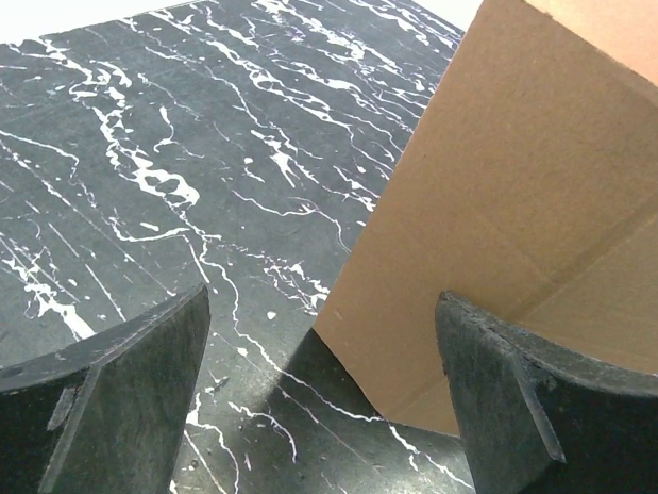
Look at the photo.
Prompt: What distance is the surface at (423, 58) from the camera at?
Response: It's 51 centimetres away.

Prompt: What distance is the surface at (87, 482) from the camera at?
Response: It's 8 centimetres away.

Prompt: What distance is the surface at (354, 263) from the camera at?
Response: It's 18 centimetres away.

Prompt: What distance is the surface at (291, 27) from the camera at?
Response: It's 45 centimetres away.

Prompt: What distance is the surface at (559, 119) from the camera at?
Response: It's 9 centimetres away.

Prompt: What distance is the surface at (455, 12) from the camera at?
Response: It's 64 centimetres away.

